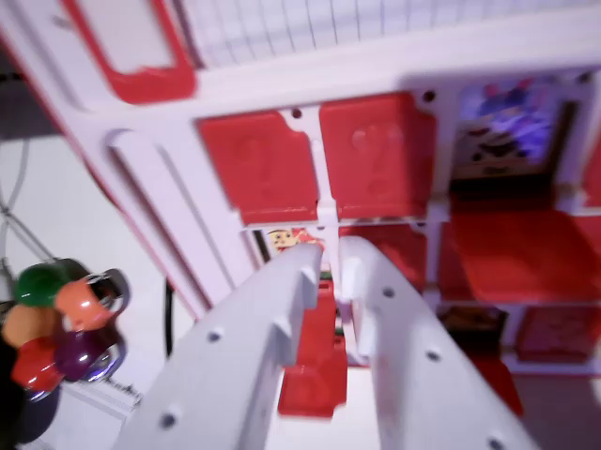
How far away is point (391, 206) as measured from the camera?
9.5 centimetres

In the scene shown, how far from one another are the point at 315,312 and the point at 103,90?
9.5cm

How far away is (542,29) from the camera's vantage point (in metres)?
0.06

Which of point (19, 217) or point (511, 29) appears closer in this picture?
point (511, 29)

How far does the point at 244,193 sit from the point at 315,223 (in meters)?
0.02

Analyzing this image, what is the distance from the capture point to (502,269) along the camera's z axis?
0.07 meters

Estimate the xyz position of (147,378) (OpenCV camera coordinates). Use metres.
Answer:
(-0.090, 0.097, 0.191)

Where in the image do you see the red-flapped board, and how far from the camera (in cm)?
[394, 187], 9.1 cm

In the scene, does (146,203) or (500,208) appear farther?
(146,203)

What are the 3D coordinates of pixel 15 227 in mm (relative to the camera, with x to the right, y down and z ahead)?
(-204, 10, 231)

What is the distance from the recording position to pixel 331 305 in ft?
0.40

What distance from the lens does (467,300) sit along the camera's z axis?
0.11 m

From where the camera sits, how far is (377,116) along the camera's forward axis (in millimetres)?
79

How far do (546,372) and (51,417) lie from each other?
0.28 m

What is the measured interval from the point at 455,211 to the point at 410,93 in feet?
0.12

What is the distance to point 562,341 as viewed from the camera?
0.12 m

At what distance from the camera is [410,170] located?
87 mm

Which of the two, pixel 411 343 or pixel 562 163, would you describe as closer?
pixel 411 343
